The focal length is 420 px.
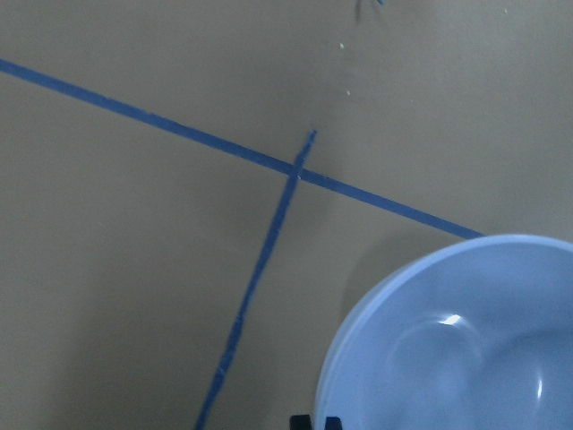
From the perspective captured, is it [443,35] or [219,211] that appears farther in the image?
[443,35]

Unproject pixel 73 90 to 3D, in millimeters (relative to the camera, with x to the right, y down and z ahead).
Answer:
(-171, -101, 334)

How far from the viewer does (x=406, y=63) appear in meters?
0.37

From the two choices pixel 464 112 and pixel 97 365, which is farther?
pixel 464 112

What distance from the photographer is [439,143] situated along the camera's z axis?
37.3 centimetres

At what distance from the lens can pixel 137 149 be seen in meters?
0.34

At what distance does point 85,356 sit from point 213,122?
22.0 centimetres

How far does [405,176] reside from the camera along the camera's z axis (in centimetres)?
36.9

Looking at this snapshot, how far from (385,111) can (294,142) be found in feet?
0.28

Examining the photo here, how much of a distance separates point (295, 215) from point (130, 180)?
0.460ft

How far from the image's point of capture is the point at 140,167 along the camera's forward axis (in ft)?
1.12

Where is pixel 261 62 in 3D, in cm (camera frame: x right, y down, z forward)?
(-2.1, -13.1, 35.3)

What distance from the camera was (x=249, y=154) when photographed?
0.35 meters

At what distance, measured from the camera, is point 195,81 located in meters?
0.35

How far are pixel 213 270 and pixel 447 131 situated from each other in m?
0.24

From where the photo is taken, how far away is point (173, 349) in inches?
13.64

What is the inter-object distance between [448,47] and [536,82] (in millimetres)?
92

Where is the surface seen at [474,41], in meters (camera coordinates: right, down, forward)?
(0.172, -0.159, 0.378)

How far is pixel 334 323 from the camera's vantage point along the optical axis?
1.187 feet

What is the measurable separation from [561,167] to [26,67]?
476 mm
